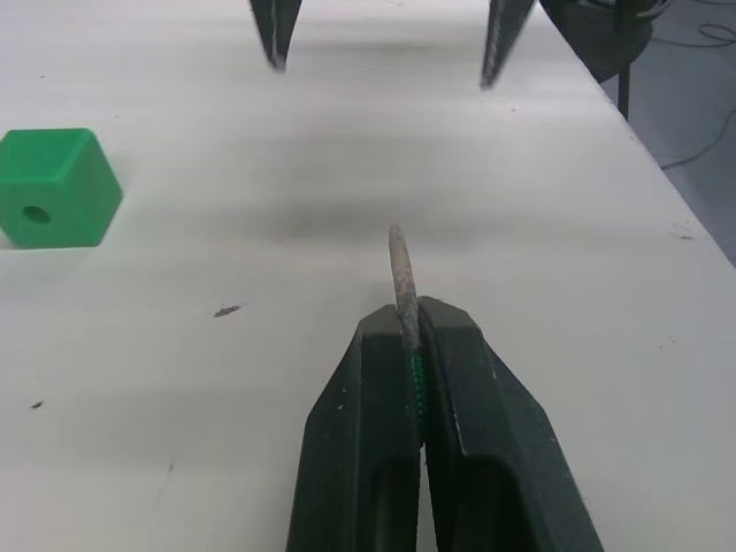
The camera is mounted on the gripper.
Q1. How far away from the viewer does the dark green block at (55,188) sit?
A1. 13.6 cm

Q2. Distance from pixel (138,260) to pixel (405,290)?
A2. 9.7 cm

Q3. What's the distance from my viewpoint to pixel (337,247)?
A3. 15.1 cm

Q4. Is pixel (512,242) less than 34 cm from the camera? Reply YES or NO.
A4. YES

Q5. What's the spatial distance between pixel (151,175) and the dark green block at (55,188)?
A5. 4.7 cm

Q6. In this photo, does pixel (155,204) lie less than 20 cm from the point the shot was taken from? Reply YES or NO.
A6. YES

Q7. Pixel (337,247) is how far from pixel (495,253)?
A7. 5.2 cm

